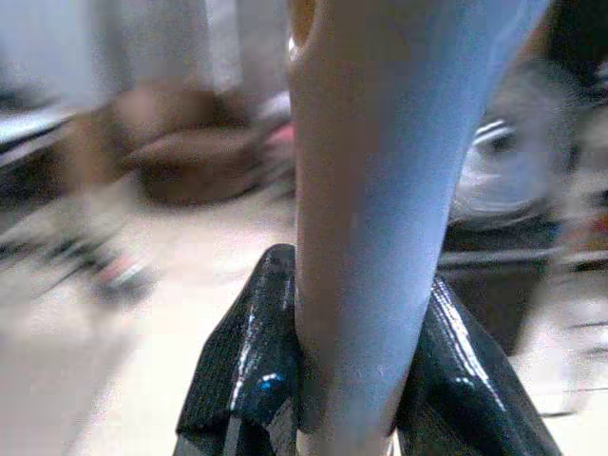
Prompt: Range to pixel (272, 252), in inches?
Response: The depth is 3.1 in.

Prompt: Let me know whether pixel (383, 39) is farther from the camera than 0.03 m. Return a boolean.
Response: True

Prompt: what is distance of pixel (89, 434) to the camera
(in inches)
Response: It's 33.8 in away.

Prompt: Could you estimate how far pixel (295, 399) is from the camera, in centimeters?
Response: 5.9 cm from the camera.

